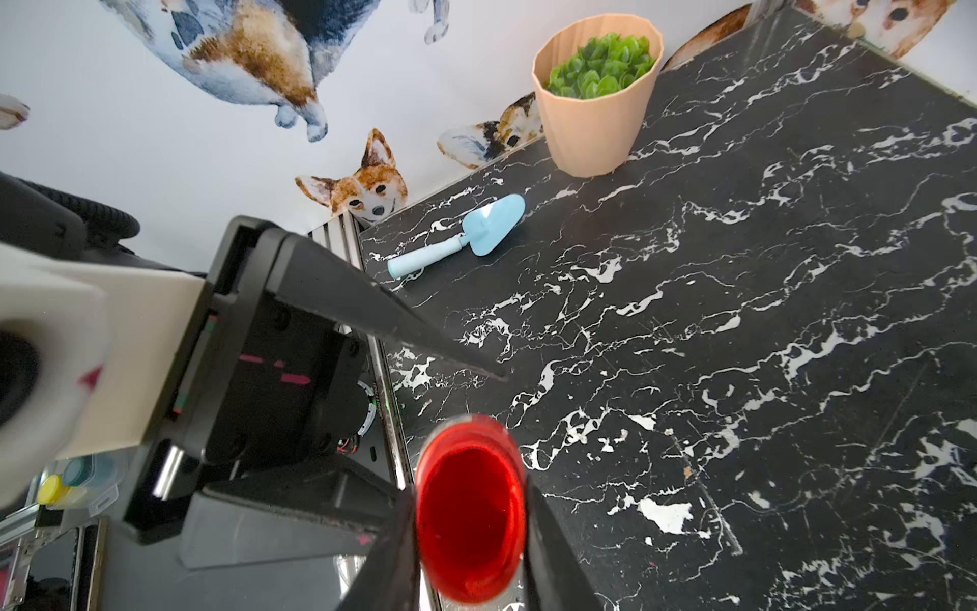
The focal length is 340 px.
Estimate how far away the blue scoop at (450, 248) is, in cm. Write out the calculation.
Real span ≈ 17.2 cm
Opposite edges: (410, 273), (524, 205)
Apparent span = √((524 − 410)² + (273 − 205)²) = 133 px
Depth = focal length × real span / apparent span = 340 × 17.2 / 133 = 44.0 cm
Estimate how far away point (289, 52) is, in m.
0.382
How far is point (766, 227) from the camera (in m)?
0.366
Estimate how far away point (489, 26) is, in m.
0.423
